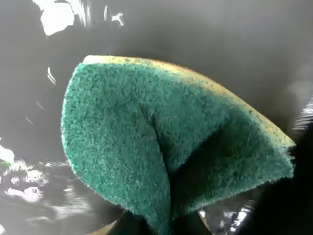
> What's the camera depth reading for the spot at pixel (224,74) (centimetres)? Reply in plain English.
Depth: 9.8 centimetres.
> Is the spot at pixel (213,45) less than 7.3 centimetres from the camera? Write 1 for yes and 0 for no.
0
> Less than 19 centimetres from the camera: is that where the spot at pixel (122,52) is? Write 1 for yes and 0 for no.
1
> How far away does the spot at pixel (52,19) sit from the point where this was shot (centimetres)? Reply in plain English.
Its depth is about 8.7 centimetres.
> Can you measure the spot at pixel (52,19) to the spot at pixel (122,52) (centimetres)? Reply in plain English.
3.1 centimetres
